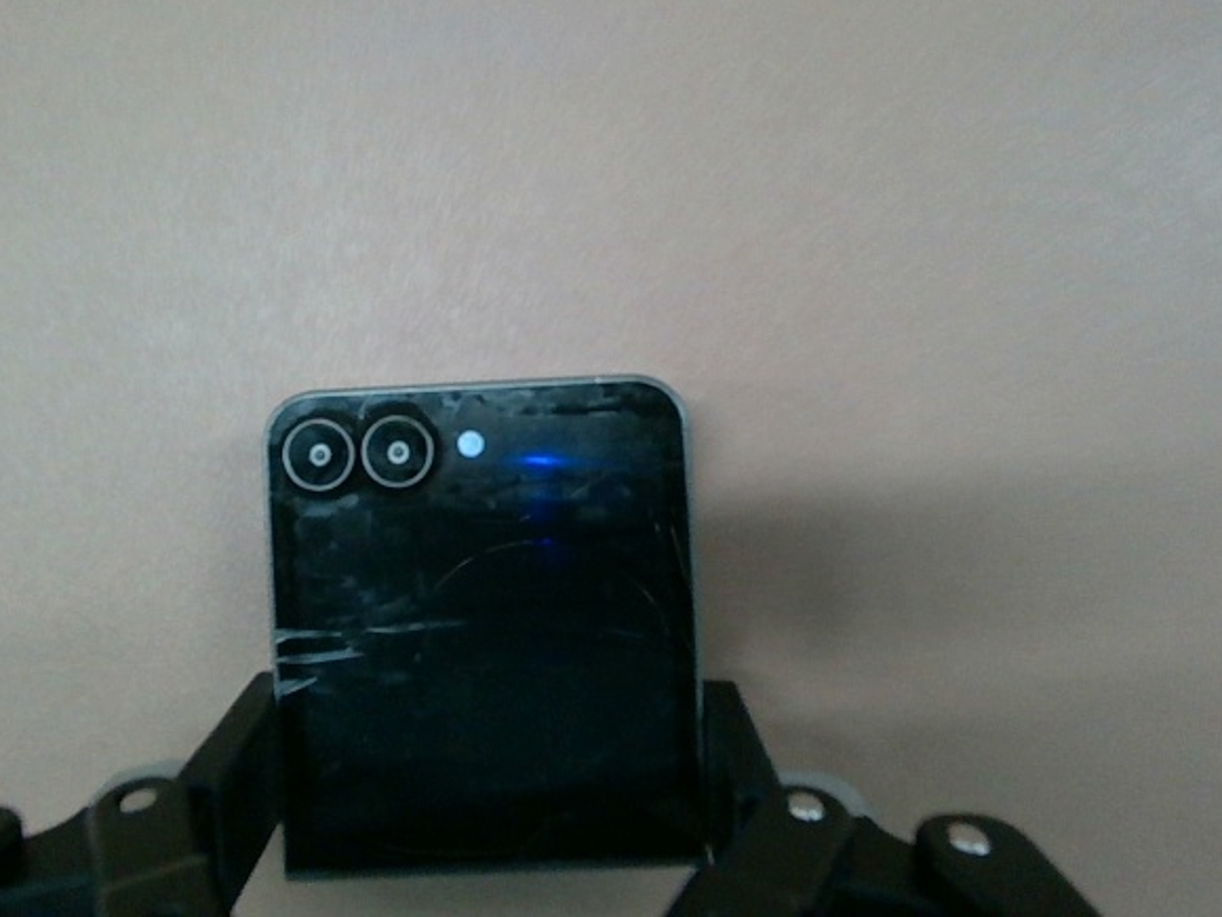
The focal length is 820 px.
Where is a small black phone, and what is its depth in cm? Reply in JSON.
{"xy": [489, 686], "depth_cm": 13.5}
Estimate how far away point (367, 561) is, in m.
0.136
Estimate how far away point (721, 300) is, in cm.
16.1
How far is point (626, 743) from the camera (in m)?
0.135
